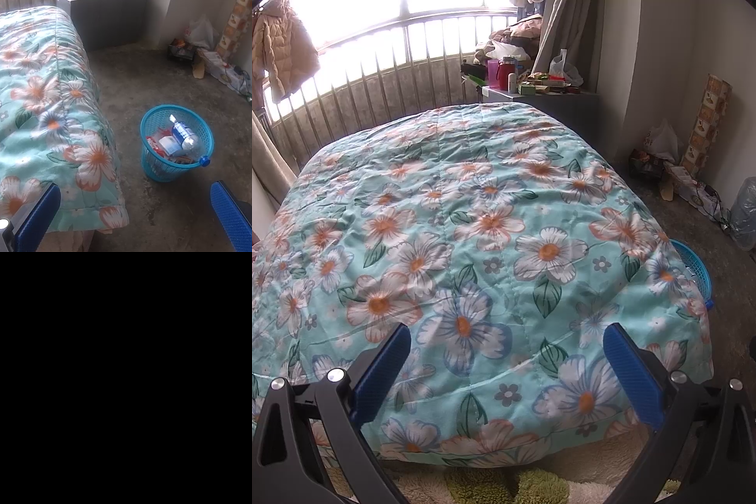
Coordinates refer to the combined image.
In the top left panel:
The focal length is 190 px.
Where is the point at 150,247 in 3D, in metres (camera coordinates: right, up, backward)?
(0.081, -0.421, -0.546)

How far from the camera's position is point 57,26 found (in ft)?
1.210

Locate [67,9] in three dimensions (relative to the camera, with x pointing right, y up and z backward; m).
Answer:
(-0.366, 0.712, -0.942)

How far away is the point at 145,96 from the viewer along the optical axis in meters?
1.000

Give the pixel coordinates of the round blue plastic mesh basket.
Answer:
(177, 143)

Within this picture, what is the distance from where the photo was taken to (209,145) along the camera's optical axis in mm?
588

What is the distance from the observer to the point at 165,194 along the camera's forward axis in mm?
678

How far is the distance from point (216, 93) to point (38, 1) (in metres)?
2.197

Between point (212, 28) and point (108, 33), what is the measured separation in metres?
0.815

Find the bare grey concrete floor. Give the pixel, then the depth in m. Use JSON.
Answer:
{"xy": [184, 227], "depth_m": 0.599}

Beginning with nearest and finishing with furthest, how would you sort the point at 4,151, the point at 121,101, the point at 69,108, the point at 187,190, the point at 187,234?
the point at 4,151
the point at 69,108
the point at 187,234
the point at 187,190
the point at 121,101

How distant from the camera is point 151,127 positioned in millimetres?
660

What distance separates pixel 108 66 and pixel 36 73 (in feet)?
3.039

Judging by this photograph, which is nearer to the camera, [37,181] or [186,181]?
[37,181]

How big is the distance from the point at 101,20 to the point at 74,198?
117.4 cm

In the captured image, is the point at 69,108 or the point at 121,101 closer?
the point at 69,108

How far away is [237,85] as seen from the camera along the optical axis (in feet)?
3.686

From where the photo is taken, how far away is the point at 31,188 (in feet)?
0.552

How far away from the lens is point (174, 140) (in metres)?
0.610
